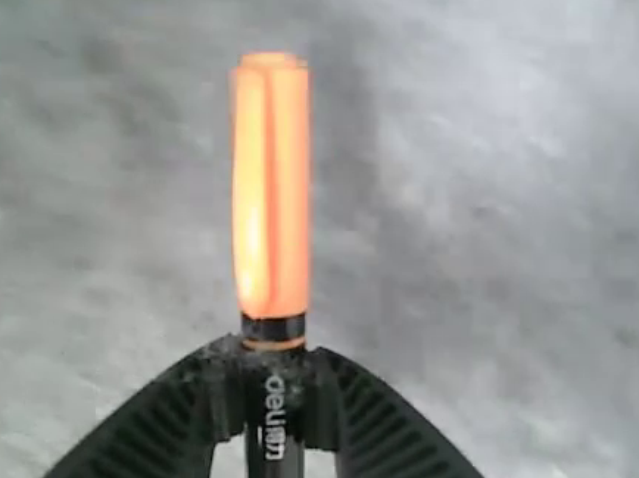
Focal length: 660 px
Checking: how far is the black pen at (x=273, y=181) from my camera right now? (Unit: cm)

10.6 cm

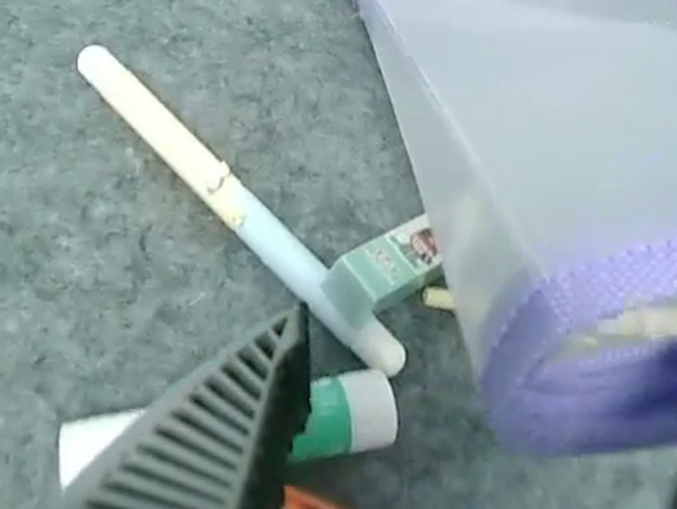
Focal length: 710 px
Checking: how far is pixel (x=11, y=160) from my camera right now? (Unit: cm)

22.1 cm

